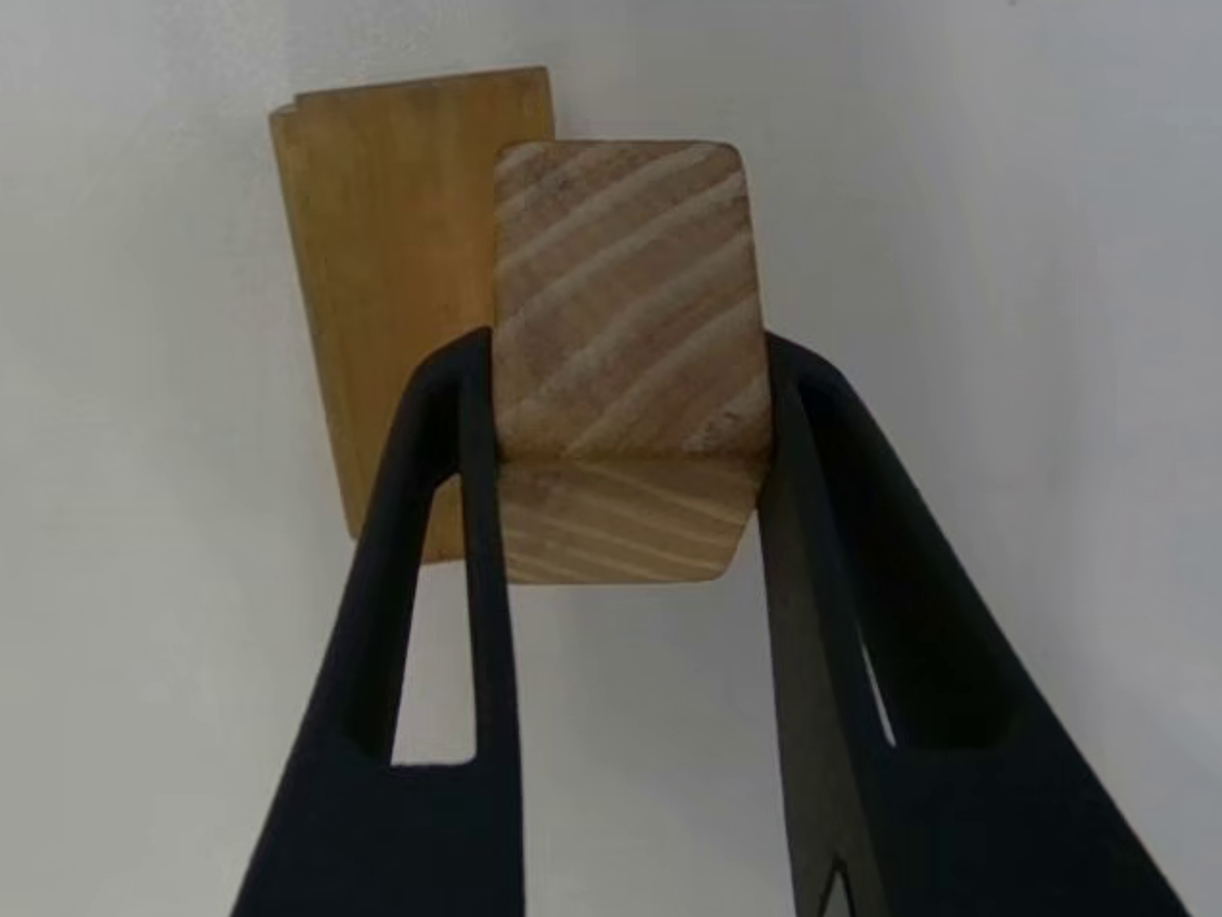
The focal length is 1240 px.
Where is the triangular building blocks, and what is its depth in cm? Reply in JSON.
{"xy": [623, 352], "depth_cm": 11.3}
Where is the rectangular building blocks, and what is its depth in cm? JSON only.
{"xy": [402, 277], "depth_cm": 15.7}
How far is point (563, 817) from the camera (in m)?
0.220
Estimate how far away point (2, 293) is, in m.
0.183
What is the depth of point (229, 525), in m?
0.197
